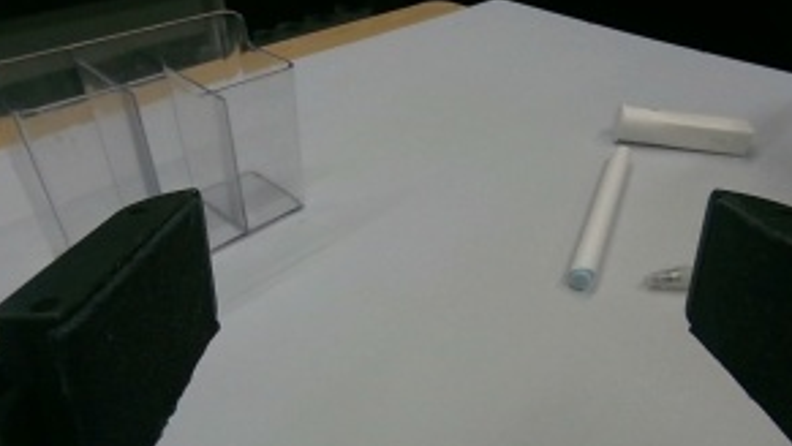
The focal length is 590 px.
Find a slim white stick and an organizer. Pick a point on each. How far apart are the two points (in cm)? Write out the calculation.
Slim white stick: pixel (600, 216), depth ≈ 33.0 cm
Organizer: pixel (145, 112), depth ≈ 25.7 cm
Gap across the image ≈ 22.5 cm
Depth gap = 33.0 − 25.7 = 7.3 cm
Straight-line distance = √(gap across the image² + depth gap²) = √(22.5² + 7.3²) = 23.7 cm
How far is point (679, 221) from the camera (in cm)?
34.6
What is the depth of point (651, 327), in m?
0.277
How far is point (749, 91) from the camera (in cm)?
50.2
